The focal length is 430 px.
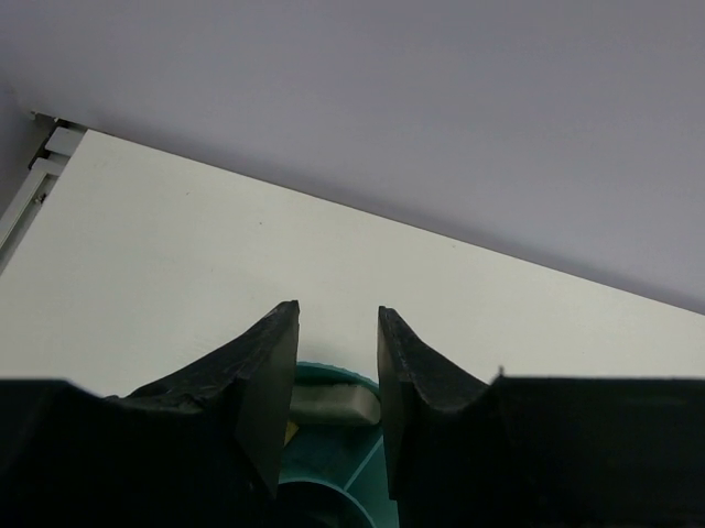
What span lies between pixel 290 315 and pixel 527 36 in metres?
0.158

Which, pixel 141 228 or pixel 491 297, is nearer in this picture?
pixel 141 228

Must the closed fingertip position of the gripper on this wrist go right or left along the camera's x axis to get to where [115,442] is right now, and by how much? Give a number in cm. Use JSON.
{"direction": "left", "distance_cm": 1.8}

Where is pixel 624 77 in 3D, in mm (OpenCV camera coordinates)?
(122, -86, 193)

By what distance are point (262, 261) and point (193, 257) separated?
0.045 meters

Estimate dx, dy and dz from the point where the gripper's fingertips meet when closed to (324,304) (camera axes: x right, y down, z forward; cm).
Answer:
(-1.3, 0.8, 14.3)

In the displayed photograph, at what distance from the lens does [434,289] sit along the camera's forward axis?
0.312 m

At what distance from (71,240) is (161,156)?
83mm

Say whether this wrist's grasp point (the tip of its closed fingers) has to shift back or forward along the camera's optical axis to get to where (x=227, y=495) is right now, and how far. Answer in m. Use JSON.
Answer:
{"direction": "back", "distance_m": 0.077}

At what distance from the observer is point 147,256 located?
0.281 metres

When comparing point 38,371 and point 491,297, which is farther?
point 491,297

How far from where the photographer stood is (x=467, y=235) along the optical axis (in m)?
0.337

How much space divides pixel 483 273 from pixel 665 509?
30.7cm

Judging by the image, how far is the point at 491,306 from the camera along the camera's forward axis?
0.316 meters

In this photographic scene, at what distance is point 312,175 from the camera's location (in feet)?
1.025

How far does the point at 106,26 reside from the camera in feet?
0.756

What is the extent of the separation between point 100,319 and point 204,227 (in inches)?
3.39

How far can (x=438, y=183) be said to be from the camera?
0.289 meters

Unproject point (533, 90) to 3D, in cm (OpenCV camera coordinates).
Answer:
(8.8, -8.7, 20.9)

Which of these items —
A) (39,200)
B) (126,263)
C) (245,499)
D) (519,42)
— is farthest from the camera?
(39,200)

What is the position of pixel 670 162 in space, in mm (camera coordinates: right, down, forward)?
(170, -57, 229)

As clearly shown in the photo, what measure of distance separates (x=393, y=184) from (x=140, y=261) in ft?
0.578

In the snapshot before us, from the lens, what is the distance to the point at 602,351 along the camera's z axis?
0.321 metres

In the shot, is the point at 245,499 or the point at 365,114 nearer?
the point at 245,499

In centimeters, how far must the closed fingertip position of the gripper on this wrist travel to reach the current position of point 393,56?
13.6

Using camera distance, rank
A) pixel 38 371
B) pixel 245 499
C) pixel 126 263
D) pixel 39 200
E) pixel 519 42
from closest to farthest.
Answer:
pixel 245 499, pixel 519 42, pixel 38 371, pixel 126 263, pixel 39 200

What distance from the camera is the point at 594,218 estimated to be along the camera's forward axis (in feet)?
0.936
